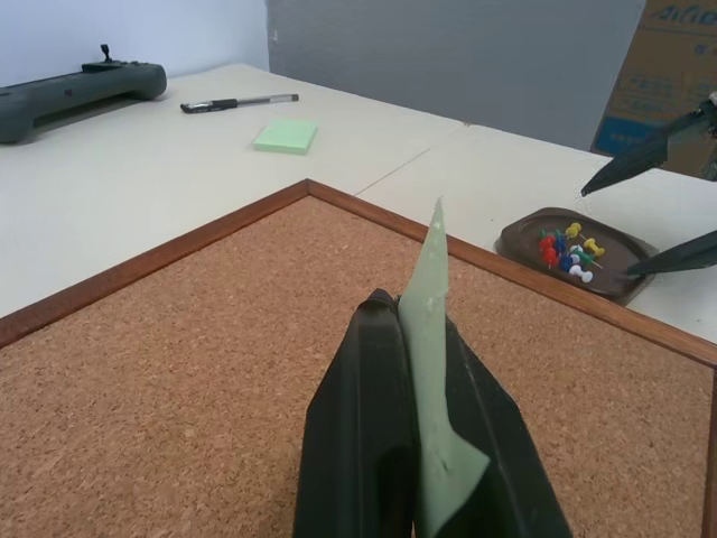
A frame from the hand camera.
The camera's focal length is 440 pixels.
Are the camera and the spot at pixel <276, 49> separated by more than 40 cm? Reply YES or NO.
YES
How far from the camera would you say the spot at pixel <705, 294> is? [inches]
11.2
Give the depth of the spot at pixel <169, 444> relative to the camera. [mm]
161
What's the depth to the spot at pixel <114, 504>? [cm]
14.3
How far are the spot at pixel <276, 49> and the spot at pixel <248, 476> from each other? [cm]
77.1
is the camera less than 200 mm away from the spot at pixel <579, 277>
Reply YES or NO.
NO
